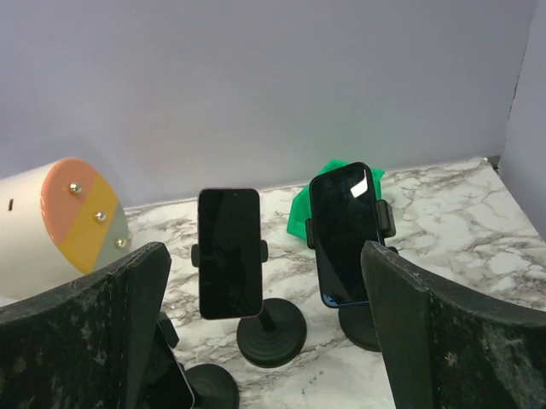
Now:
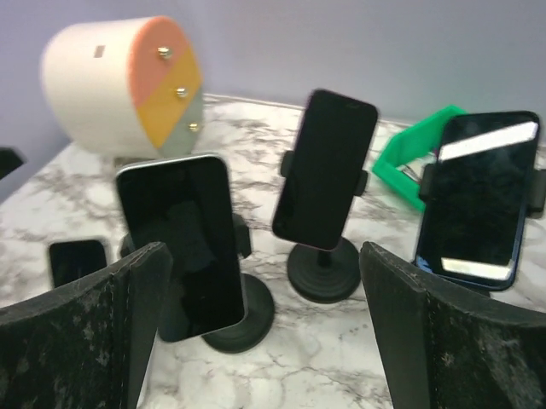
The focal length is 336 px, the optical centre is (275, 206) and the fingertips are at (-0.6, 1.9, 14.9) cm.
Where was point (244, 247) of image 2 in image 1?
[170, 338]
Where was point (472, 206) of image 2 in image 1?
[346, 242]
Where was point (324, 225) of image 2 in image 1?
[245, 295]
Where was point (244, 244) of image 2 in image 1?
[170, 336]
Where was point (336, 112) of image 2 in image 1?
[223, 202]
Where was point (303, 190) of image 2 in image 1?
[217, 272]
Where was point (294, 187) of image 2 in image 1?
[209, 271]
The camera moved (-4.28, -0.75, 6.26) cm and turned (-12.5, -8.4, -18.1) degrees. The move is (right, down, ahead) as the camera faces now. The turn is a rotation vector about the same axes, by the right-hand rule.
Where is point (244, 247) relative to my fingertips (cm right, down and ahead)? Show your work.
Match in image 1: (170, 338)
Lens distortion: small
With the camera's turn undone = (170, 338) rotated by (12.5, 8.4, 18.1) degrees = (204, 229)
Shift in x = 204 - 244 = -40 px
Pixels from centre = 204 - 275 = -71 px
Depth = (focal length * move right - pixels from centre * move ahead) / shift = (336 * (-4.28) - (-71) * 6.26) / (-40) = (-1438.08 - (-444.46)) / (-40) = -993.62 / (-40) = 24.8 cm
Right of the camera = (x - centre x) * depth / focal length = (244 - 275) * 24.8 / 336 = -2.3 cm
Down from the camera = (y - centre y) * depth / focal length = (247 - 206) * 24.8 / 336 = 3.0 cm
From the fingertips = (right, down, depth) - fingertips = (-2.3, 3.0, 24.8) - (-0.6, 1.9, 14.9) = (-1.7, 1.1, 9.9) cm
If I closed now, would that point be between the fingertips? no
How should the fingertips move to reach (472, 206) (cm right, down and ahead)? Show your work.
Match in image 1: (346, 242)
Lens distortion: small
With the camera's turn undone = (346, 242) rotated by (12.5, 8.4, 18.1) degrees = (394, 198)
Shift in x = 394 - 472 = -78 px
Pixels from centre = 394 - 275 = 119 px
Depth = (focal length * move right - pixels from centre * move ahead) / shift = (336 * (-4.28) - 119 * 6.26) / (-78) = (-1438.08 - 744.94) / (-78) = -2183.02 / (-78) = 28.0 cm
Right of the camera = (x - centre x) * depth / focal length = (472 - 275) * 28.0 / 336 = 16.4 cm
Down from the camera = (y - centre y) * depth / focal length = (206 - 206) * 28.0 / 336 = 0.0 cm
From the fingertips = (right, down, depth) - fingertips = (16.4, 0.0, 28.0) - (-0.6, 1.9, 14.9) = (17.0, -1.9, 13.1) cm
If I closed now, would that point be between the fingertips? no
